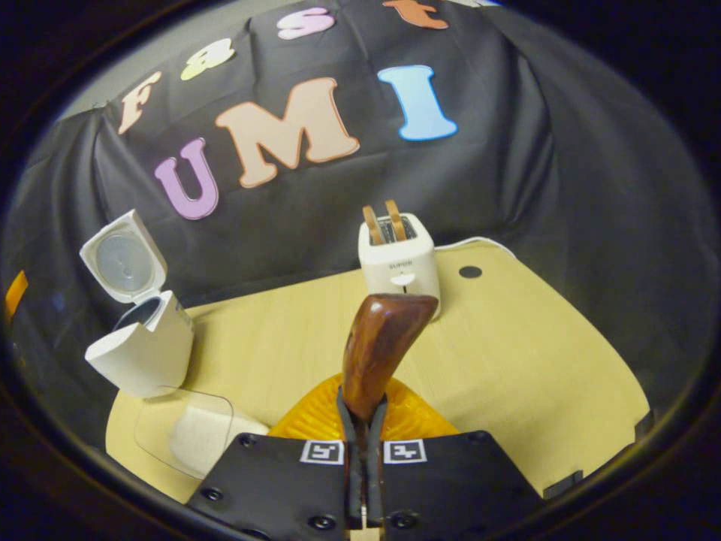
[request] Which has the larger distance to the camera, the surface at (x=208, y=373) or the surface at (x=458, y=116)?
[reply] The surface at (x=458, y=116).
[request] is the surface at (x=485, y=284) further away than 20 cm from cam
[reply] Yes.
[request] Estimate how far from the lens the surface at (x=300, y=393) is. No need to be exact.
[reply] 34 cm.
[request] need distance the surface at (x=225, y=346) to the surface at (x=411, y=233)
No need to be exact.
[reply] 50 cm.
